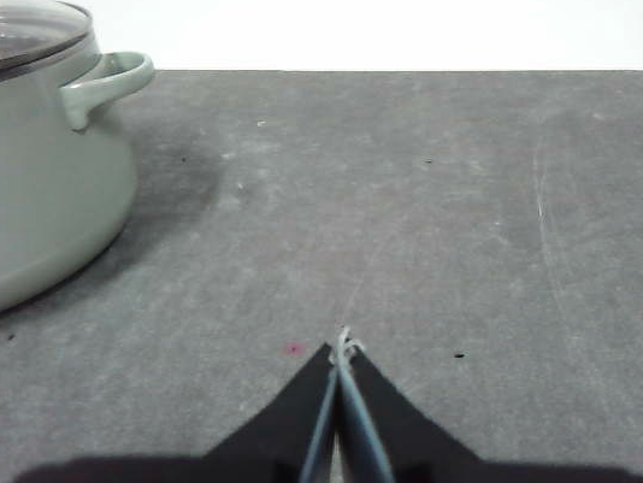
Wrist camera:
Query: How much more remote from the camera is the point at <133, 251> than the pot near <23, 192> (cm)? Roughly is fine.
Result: Along the optical axis, the point at <133, 251> is offset behind the pot near <23, 192> by 9 cm.
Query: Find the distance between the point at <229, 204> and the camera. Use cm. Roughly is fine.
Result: From the lens, the point at <229, 204> is about 43 cm away.
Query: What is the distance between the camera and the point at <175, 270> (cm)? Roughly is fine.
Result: The z-distance from the camera to the point at <175, 270> is 36 cm.
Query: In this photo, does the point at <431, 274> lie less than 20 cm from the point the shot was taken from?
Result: nope
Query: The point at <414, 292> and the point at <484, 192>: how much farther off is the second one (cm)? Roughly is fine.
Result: From the viewpoint, the point at <484, 192> is farther than the point at <414, 292> by approximately 10 cm.
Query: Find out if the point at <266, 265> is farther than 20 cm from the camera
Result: yep
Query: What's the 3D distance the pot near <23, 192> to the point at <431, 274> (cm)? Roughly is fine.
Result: The vector from the pot near <23, 192> to the point at <431, 274> has a length of 23 cm.
